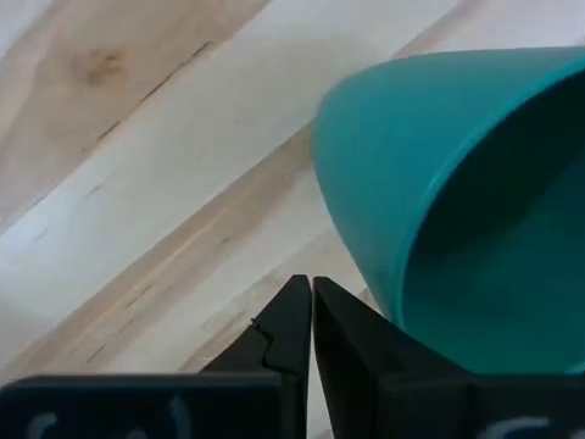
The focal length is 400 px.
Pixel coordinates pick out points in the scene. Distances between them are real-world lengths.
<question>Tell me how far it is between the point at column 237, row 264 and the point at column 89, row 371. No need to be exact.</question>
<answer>9 centimetres</answer>
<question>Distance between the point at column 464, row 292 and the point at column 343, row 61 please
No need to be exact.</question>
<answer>9 centimetres</answer>
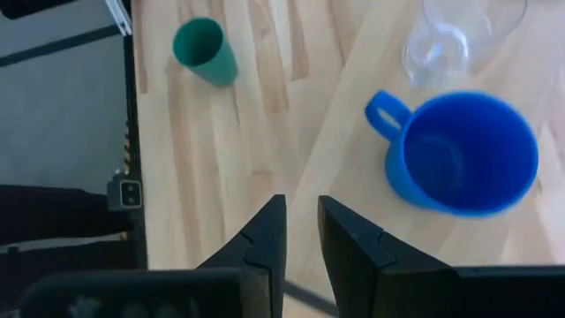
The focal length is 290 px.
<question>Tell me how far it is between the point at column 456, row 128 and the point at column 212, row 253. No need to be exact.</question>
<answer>37 centimetres</answer>
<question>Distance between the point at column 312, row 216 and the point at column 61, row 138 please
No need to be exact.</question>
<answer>168 centimetres</answer>
